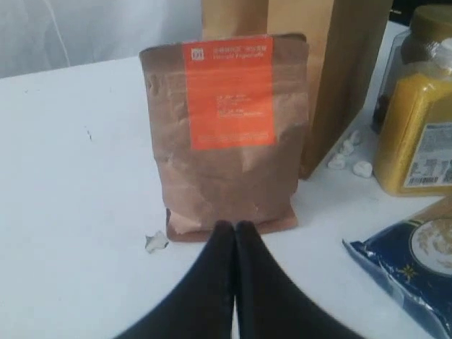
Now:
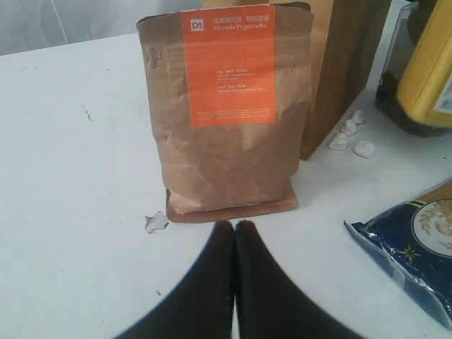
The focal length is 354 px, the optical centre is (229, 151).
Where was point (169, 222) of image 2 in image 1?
[169, 242]
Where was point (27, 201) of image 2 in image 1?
[31, 223]
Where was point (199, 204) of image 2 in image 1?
[199, 223]
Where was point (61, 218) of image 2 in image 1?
[64, 240]
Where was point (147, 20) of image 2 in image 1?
[149, 51]
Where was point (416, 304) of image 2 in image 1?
[415, 323]
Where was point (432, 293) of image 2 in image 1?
[431, 312]
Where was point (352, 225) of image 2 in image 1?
[351, 244]
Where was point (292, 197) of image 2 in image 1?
[292, 216]
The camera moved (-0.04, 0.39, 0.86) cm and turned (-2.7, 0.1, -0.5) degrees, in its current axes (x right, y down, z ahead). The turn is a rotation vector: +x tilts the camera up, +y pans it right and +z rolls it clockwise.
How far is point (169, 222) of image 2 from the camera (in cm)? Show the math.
In image 1: (169, 242)
Lens distortion: small
Corrected for the turn = (169, 242) rotated by (2.7, -0.1, 0.5) degrees = (168, 224)
Disparity in y = 224 - 222 = 2 px, too small to triangulate
Estimated depth ≈ 32.4 cm
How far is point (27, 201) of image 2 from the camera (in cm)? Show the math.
In image 1: (31, 223)
Lens distortion: small
Corrected for the turn = (31, 223) rotated by (2.7, -0.1, 0.5) degrees = (31, 204)
Disparity in x = 31 - 27 = 4 px, too small to triangulate
Estimated depth ≈ 34.6 cm
